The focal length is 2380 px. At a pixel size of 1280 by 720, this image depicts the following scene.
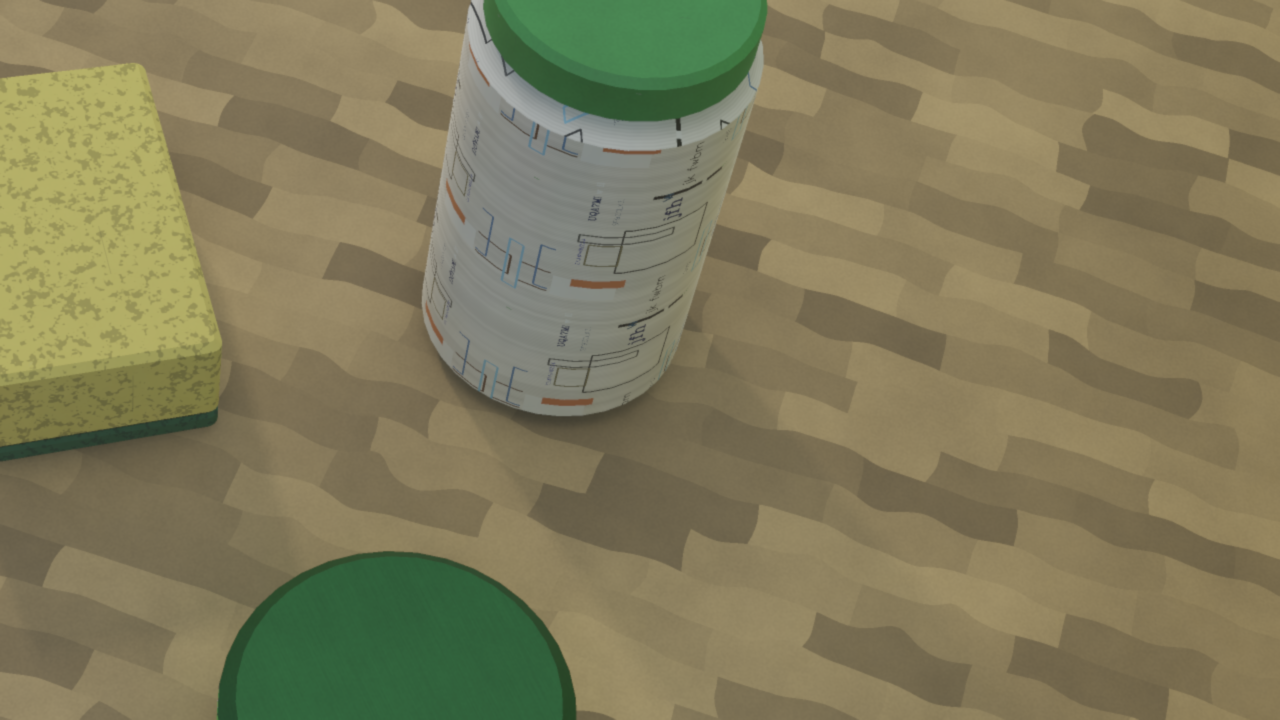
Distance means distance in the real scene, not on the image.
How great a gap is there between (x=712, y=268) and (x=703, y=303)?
0.54 inches

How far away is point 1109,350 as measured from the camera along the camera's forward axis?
0.71 m

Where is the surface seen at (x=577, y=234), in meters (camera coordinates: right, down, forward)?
(-0.015, -0.031, 0.590)

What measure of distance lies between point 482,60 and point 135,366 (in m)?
0.12

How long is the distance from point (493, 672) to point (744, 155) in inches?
8.76

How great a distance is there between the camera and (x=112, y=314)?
60.9 centimetres

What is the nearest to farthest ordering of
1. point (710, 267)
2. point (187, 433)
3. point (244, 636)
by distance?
point (244, 636)
point (187, 433)
point (710, 267)

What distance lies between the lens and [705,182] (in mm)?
589

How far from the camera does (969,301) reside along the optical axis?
2.331ft

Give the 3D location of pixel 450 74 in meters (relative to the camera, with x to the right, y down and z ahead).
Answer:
(-0.058, -0.087, 0.728)

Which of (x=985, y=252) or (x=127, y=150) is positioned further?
(x=985, y=252)

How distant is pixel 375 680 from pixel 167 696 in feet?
0.20

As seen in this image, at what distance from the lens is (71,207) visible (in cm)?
62.7

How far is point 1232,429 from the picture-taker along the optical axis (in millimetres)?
699

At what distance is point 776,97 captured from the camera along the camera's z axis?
74.7cm

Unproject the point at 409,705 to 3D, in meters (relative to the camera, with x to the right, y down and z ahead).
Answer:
(-0.054, 0.081, 0.559)

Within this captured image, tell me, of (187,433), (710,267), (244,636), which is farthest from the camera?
(710,267)

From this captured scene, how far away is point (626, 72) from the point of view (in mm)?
552

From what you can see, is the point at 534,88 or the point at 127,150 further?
the point at 127,150

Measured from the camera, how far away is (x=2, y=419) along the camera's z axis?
60.4 centimetres

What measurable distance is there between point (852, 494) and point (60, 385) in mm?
216

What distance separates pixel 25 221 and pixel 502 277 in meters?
0.13

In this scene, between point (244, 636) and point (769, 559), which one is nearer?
point (244, 636)
